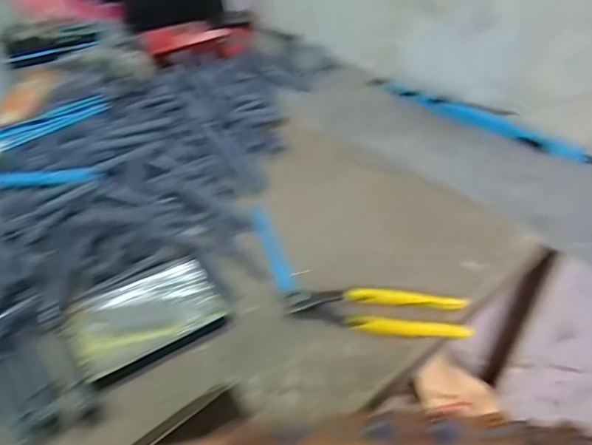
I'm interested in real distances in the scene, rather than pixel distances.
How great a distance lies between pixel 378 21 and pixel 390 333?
56.1 centimetres

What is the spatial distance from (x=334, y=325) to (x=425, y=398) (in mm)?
550

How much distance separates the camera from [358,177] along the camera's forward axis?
0.616 metres

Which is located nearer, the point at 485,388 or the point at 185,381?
the point at 185,381

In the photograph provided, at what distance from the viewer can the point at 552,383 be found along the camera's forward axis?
85.9cm

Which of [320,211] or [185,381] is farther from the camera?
[320,211]

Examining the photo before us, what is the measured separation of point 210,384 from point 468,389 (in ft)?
2.009

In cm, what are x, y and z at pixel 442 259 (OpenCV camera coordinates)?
(16.3, 4.1, 55.9)

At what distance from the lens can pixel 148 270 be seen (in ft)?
1.622

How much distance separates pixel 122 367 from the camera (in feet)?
1.393

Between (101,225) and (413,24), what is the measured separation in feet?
1.809

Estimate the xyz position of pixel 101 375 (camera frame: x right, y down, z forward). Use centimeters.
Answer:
(-16.1, 12.6, 41.6)

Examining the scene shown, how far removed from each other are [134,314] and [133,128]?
25.9cm

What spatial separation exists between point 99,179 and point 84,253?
0.324 feet

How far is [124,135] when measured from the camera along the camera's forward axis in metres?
0.611

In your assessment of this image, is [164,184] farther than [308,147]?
No

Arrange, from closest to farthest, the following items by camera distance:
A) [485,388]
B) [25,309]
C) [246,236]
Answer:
[25,309] → [246,236] → [485,388]

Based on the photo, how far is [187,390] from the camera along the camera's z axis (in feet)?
1.365

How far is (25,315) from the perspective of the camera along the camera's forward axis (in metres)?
0.437

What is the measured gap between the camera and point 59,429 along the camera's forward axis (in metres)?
0.378

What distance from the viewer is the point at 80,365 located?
16.47 inches

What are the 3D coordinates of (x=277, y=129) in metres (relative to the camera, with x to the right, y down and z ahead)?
(-0.024, -0.125, 0.682)

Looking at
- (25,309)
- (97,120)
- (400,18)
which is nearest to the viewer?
(25,309)
